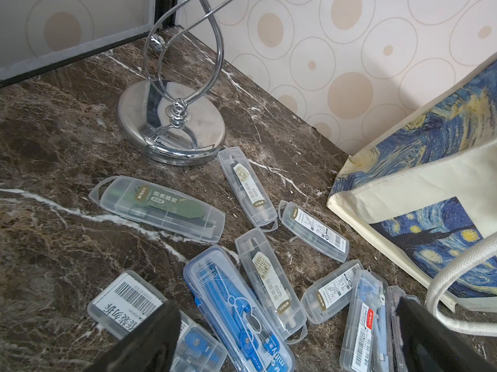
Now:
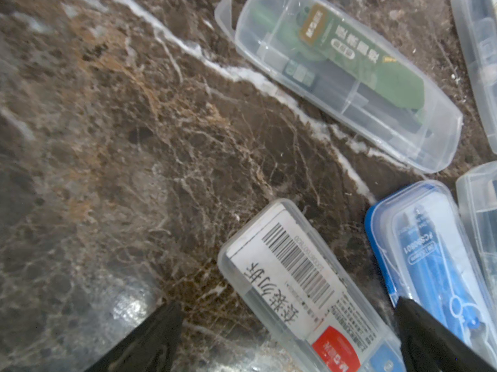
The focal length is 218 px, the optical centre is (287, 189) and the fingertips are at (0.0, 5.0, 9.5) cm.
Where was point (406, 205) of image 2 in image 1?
[199, 259]
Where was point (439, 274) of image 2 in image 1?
[220, 286]
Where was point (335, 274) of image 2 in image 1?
[159, 299]
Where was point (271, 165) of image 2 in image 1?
[123, 258]
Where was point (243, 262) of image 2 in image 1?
[102, 305]
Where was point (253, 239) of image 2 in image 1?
[109, 292]
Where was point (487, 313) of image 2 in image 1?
[252, 300]
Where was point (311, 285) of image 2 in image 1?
[144, 307]
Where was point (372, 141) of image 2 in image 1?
[183, 234]
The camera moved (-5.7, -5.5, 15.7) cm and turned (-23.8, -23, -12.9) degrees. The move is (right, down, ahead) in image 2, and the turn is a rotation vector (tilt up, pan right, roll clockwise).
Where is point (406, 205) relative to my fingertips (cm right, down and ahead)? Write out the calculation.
Match in image 1: (199, 259)
Lens distortion: small
With the camera's turn undone = (199, 259) rotated by (23.8, 23, 12.9) degrees = (290, 154)
Parallax in x = 290 − 406 = -116 px
Pixels from centre = 290 − 287 = 3 px
Depth = (focal length × move right − pixels from centre × move ahead) ÷ parallax = (218 × (-5.7) − 3 × 15.7) ÷ (-116) = (-1242.6 − 47.1) ÷ (-116) = -1289.7 ÷ (-116) = 11.1 cm
Right of the camera = (x − centre x) × depth ÷ focal length = (406 − 287) × 11.1 ÷ 218 = 6.1 cm
Down from the camera = (y − centre y) × depth ÷ focal length = (205 − 189) × 11.1 ÷ 218 = 0.8 cm
Offset = (right, down, depth) − fingertips = (6.1, 0.8, 11.1) − (0.0, 5.0, 9.5) = (6.1, -4.2, 1.6) cm
Is that point where the fingertips would close? no
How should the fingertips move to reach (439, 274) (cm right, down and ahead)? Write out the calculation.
Match in image 1: (220, 286)
Lens distortion: small
With the camera's turn undone = (220, 286) rotated by (23.8, 23, 12.9) degrees = (304, 182)
Parallax in x = 304 − 439 = -135 px
Pixels from centre = 304 − 287 = 17 px
Depth = (focal length × move right − pixels from centre × move ahead) ÷ parallax = (218 × (-5.7) − 17 × 15.7) ÷ (-135) = (-1242.6 − 266.9) ÷ (-135) = -1509.5 ÷ (-135) = 11.2 cm
Right of the camera ≈ 7.8 cm
Down from the camera ≈ 4.1 cm
Offset = (right, down, depth) − fingertips = (7.8, 4.1, 11.2) − (0.0, 5.0, 9.5) = (7.8, -0.9, 1.7) cm
Is that point where the fingertips would close? no
